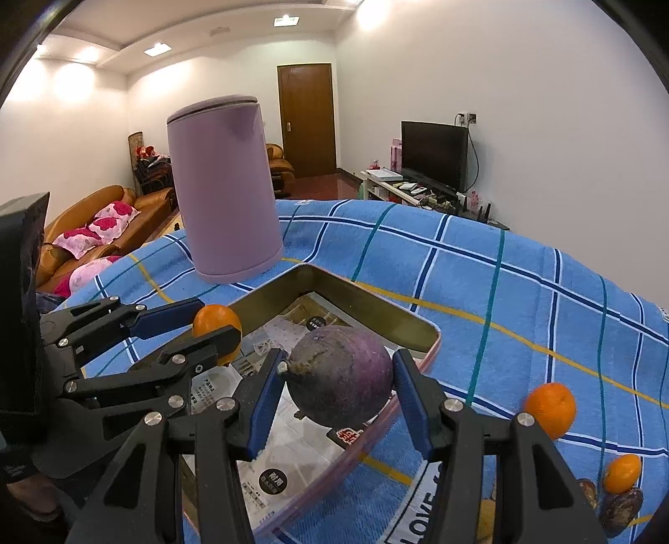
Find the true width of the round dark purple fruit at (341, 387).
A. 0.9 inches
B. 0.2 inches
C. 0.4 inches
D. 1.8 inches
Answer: D
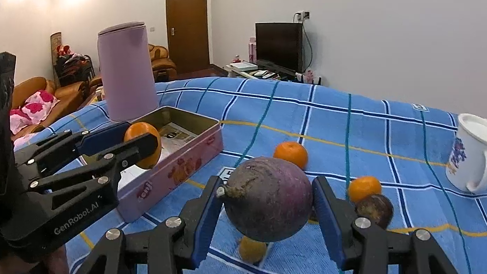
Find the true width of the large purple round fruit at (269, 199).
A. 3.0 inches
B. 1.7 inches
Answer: B
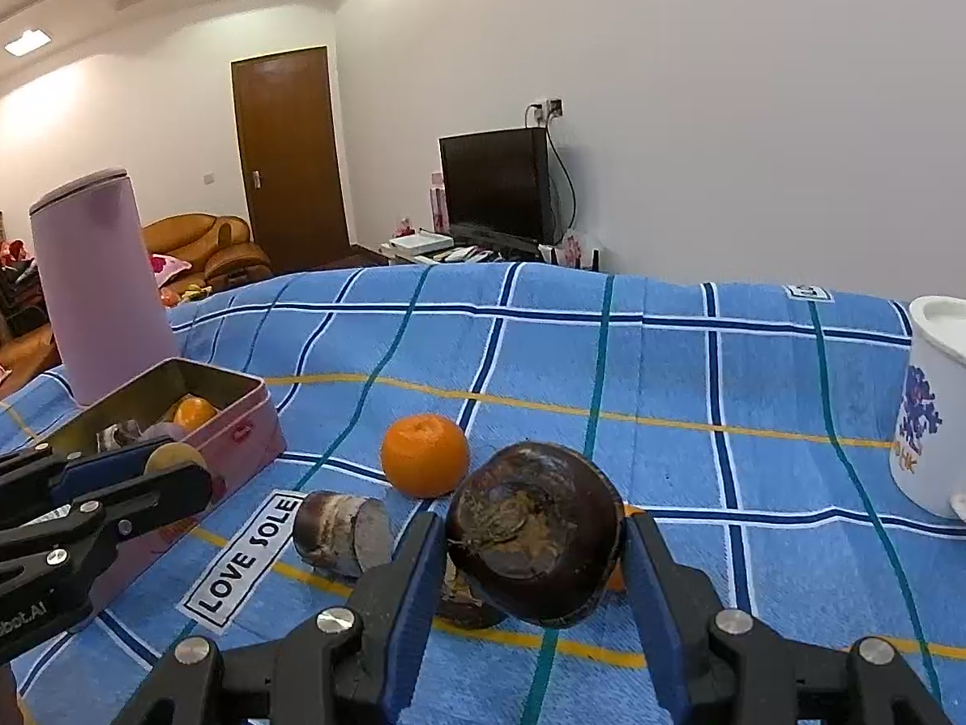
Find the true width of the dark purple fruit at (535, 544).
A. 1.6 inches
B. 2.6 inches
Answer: A
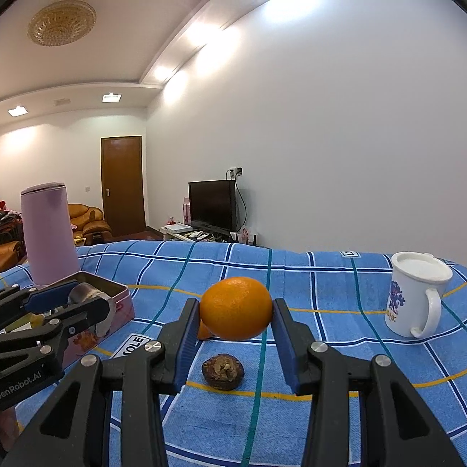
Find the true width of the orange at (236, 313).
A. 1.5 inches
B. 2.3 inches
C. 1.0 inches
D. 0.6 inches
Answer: A
